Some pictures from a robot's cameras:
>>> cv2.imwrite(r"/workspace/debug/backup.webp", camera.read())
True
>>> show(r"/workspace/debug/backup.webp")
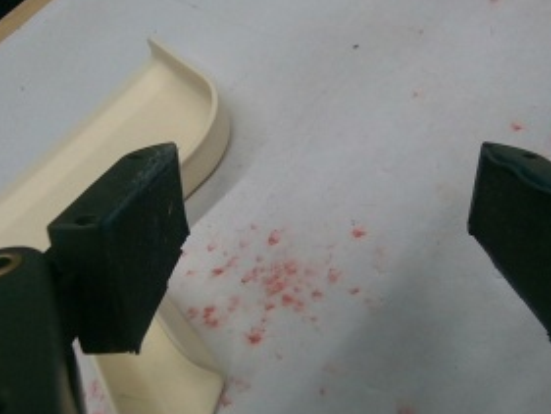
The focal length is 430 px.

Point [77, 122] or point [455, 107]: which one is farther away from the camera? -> Point [77, 122]
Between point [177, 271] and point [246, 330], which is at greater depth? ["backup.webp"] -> Point [177, 271]
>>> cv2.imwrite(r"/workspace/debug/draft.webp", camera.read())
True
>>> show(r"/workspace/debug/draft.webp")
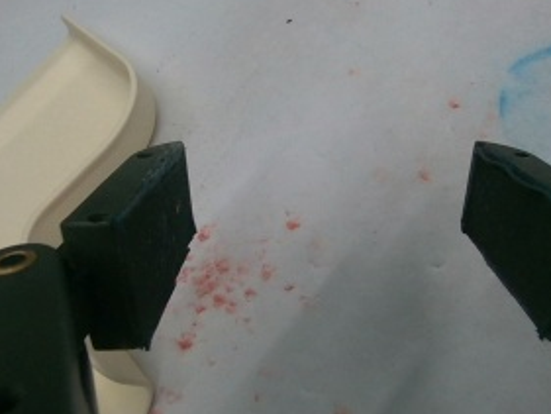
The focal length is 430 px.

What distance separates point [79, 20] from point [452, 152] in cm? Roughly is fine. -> 21 cm
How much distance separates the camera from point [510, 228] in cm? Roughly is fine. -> 8 cm
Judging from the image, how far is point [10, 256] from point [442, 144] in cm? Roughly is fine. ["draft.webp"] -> 12 cm
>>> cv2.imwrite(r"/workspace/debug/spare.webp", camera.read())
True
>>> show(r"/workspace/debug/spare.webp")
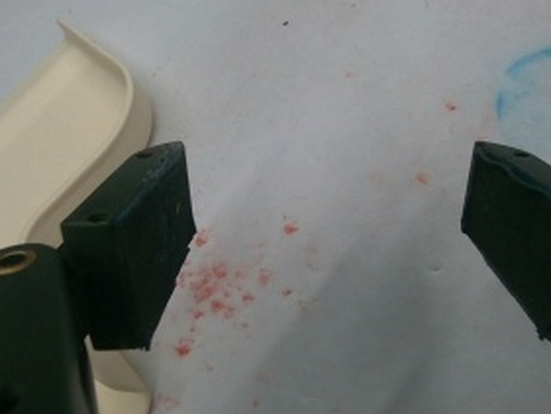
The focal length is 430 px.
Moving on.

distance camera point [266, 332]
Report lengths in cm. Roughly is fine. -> 13 cm
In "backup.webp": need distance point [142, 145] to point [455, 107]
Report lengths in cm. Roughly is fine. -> 15 cm
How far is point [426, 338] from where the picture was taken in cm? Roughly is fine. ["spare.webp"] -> 12 cm
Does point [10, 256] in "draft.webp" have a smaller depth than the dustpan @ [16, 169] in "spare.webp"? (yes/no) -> Yes
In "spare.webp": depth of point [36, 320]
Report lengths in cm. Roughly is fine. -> 6 cm
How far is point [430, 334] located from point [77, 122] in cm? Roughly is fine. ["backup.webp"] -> 22 cm
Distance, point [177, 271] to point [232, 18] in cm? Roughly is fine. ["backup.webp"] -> 15 cm
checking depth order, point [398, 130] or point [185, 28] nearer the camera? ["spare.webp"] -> Point [398, 130]
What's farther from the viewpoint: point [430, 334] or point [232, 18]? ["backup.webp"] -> Point [232, 18]
